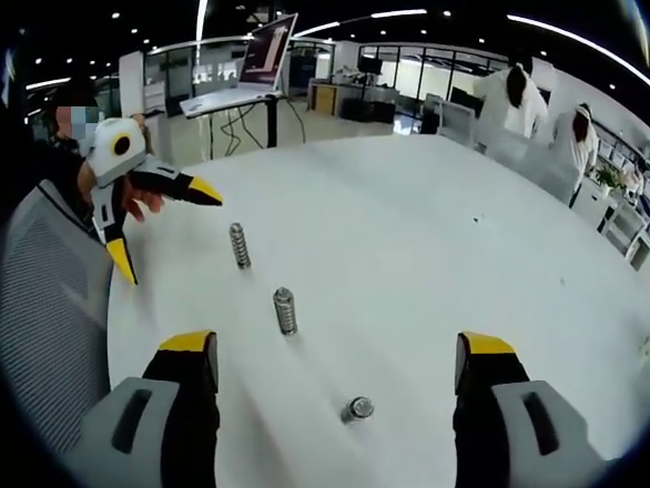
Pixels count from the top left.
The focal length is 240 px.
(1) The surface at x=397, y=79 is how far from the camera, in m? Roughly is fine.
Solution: 4.41
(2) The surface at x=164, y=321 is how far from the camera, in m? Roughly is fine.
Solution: 0.20
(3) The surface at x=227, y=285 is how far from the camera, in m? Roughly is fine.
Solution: 0.25
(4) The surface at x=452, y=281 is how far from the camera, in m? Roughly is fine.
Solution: 0.27
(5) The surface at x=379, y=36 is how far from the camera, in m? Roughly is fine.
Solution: 4.10
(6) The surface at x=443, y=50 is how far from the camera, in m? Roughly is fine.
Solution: 3.37
